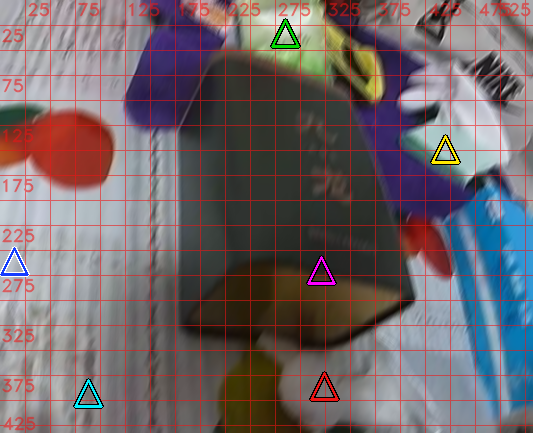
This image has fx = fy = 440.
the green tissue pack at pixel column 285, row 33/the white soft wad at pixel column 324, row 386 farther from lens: green tissue pack
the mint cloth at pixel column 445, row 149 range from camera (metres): 0.343
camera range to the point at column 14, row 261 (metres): 0.149
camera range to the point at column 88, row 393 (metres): 0.135
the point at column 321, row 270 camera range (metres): 0.139
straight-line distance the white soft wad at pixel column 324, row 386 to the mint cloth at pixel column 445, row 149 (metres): 0.247
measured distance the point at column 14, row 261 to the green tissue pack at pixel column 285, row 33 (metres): 0.203
